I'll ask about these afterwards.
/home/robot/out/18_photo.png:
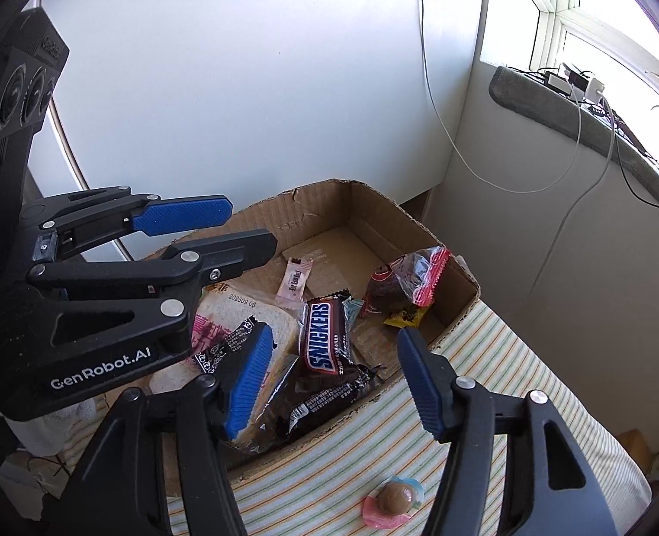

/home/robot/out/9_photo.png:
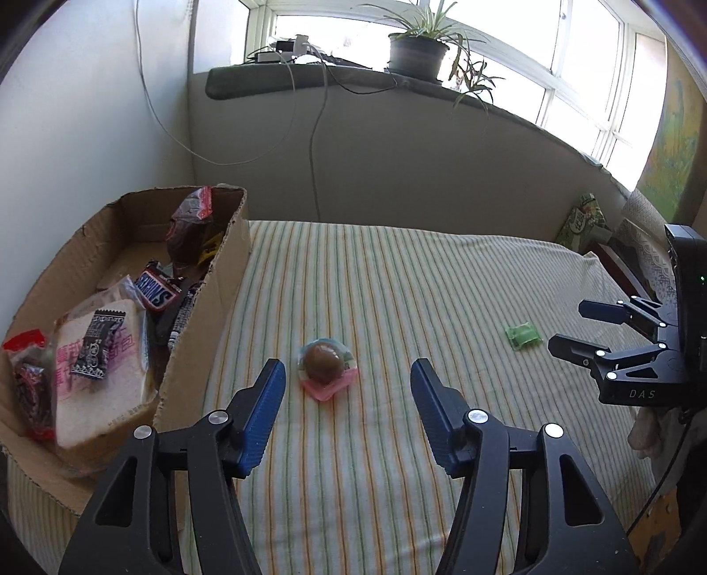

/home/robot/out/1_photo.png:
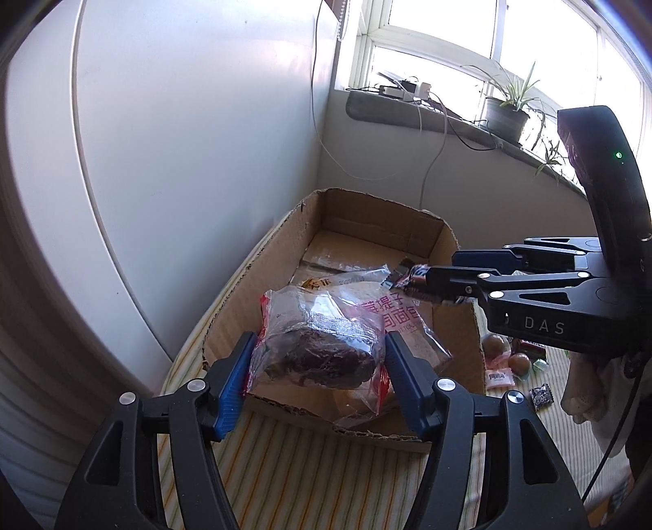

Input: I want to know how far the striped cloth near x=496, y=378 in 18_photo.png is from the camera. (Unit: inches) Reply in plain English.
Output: Depth: 7.1 inches.
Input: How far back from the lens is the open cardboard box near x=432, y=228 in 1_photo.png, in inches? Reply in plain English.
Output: I'd estimate 11.3 inches.
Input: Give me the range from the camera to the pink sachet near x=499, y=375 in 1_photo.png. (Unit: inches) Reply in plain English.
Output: Somewhere near 7.3 inches.
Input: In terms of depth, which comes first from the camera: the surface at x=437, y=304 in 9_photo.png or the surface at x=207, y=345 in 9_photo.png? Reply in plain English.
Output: Going with the surface at x=207, y=345 in 9_photo.png.
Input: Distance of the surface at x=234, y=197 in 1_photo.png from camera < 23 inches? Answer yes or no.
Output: yes
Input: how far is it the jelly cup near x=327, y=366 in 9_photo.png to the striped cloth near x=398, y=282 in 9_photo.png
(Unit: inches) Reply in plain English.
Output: That's roughly 4.5 inches.
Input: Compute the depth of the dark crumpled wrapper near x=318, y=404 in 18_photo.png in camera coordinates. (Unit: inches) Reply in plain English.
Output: It's 5.6 inches away.
